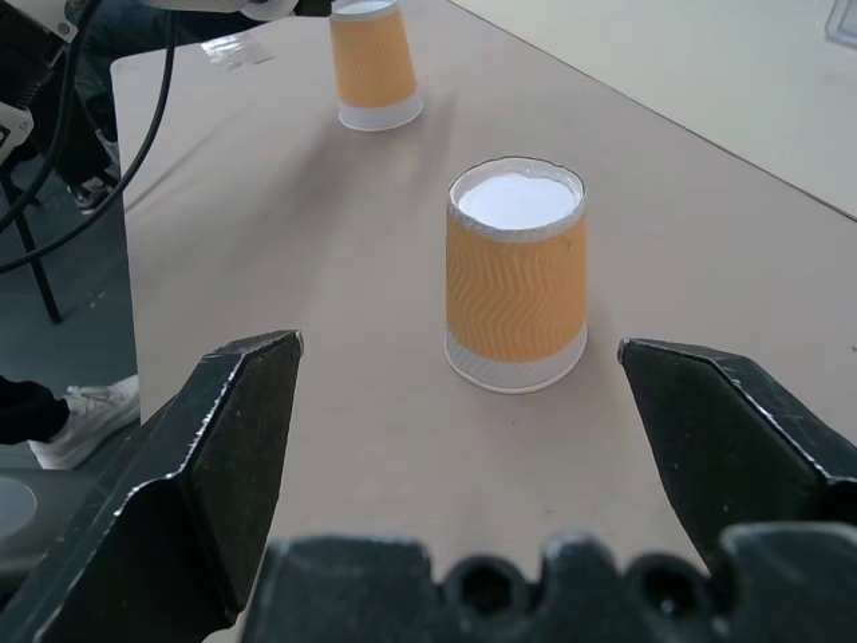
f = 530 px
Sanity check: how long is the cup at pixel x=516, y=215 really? Approximately 10.9 cm.
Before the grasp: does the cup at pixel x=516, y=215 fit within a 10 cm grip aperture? Yep.
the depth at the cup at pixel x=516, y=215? Somewhere near 20.9 cm.
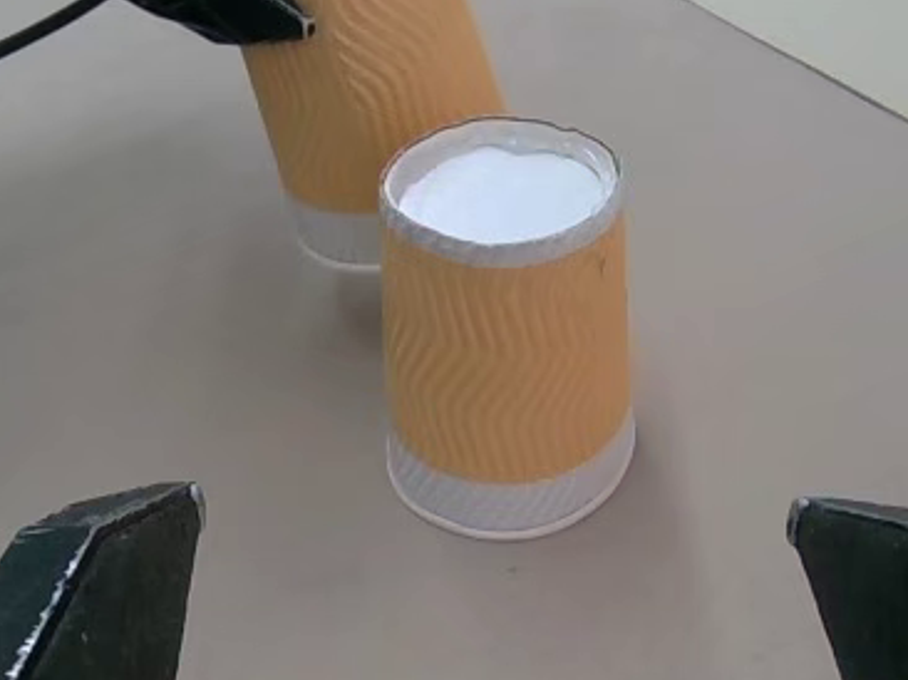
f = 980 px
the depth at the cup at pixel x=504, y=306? Somewhere near 21.9 cm.
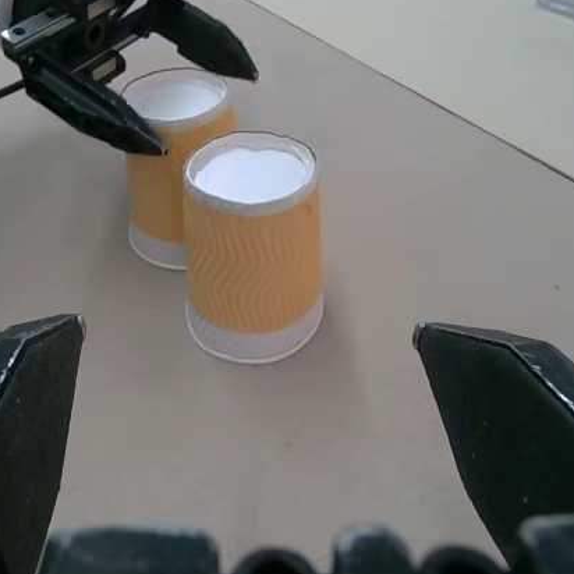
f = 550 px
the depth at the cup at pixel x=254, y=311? Somewhere near 24.8 cm.
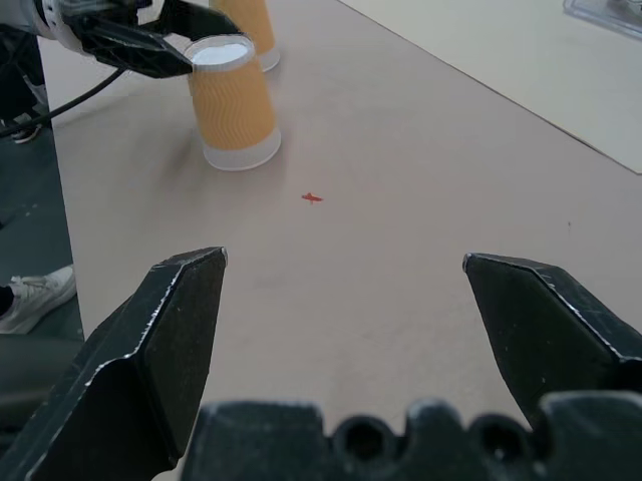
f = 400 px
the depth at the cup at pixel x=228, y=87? Somewhere near 28.8 cm.
